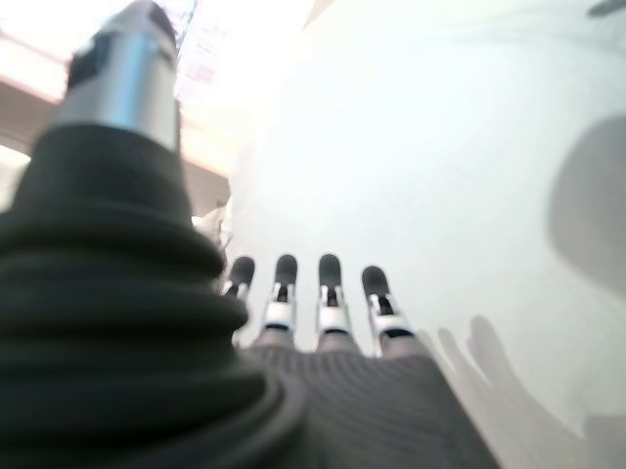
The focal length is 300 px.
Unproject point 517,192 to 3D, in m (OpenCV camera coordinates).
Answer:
(0.218, -0.021, 0.299)

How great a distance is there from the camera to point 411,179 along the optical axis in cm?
38.5

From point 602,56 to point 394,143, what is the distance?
0.674 feet

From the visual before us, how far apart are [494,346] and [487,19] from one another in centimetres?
37.4

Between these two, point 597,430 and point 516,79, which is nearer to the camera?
point 597,430

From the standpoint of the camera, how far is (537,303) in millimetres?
273

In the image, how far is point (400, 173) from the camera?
15.75 inches

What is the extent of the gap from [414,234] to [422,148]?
0.367ft

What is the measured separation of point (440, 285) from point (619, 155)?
0.183m

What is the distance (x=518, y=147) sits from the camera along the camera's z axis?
1.011 ft

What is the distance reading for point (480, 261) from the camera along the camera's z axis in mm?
306

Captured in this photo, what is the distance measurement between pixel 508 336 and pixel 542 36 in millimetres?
304

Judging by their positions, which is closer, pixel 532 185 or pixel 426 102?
pixel 532 185

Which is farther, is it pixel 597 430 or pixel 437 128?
pixel 437 128

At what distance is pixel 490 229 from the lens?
307 mm

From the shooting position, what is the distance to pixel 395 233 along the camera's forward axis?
0.380m

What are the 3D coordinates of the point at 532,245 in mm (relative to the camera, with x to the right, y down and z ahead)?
(219, 29, 282)

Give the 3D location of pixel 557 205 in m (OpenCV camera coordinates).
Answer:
(0.237, -0.008, 0.277)

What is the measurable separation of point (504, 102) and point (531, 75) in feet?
0.105

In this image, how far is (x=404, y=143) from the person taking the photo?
0.412 meters

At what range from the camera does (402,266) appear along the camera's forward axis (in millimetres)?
362
